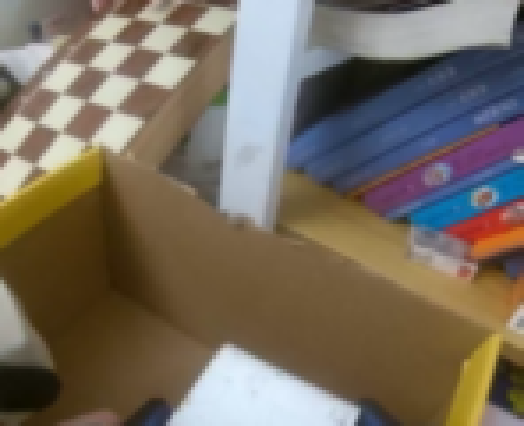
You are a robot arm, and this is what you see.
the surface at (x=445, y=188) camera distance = 338 mm
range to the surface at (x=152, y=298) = 302 mm
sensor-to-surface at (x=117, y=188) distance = 269 mm
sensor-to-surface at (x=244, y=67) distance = 280 mm
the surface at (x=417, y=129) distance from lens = 334 mm
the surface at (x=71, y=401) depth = 248 mm
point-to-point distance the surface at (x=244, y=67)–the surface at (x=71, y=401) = 227 mm
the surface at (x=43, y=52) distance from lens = 482 mm
